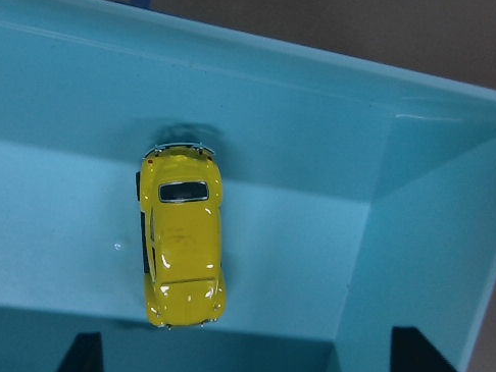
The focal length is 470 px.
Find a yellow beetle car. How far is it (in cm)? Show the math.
Location: (178, 179)
Edges: (176, 143), (188, 324)
Apparent size = sqrt((188 - 176)**2 + (324 - 143)**2) = 181 px
Actual size ~ 10.2 cm
Distance = focal length * actual size / apparent size = 470 * 10.2 / 181 = 26.5 cm
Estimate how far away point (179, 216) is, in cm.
24.2
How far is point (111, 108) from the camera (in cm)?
26.0
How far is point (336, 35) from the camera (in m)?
0.275
